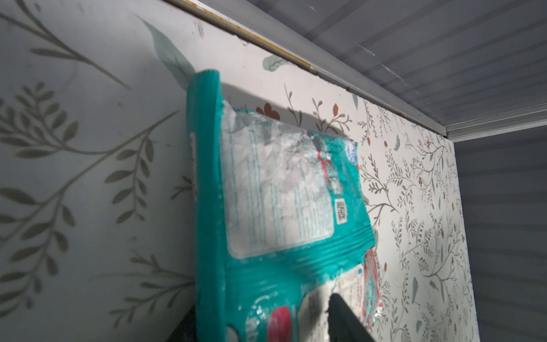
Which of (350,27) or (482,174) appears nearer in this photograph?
(350,27)

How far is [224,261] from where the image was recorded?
0.071m

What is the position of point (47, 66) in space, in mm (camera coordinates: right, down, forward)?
(-72, -31, 71)

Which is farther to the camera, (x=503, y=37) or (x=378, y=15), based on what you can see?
(x=503, y=37)

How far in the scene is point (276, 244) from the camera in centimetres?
8.6

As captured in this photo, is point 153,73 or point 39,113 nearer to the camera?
point 39,113

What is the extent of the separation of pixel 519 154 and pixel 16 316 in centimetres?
80.5

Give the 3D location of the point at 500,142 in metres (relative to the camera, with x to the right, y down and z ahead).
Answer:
(0.551, -0.064, 0.563)

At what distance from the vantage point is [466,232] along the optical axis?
1.976 feet

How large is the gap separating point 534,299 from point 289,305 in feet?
2.481

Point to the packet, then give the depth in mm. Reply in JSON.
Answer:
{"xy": [276, 194], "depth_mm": 90}

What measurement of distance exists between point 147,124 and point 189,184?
28mm

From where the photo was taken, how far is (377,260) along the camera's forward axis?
21.4 cm

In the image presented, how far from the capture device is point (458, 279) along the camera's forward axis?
43.6 cm

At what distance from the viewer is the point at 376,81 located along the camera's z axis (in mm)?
316

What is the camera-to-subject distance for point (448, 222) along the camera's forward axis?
0.427 meters

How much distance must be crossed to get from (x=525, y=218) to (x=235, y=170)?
748mm

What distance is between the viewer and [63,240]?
0.222 ft
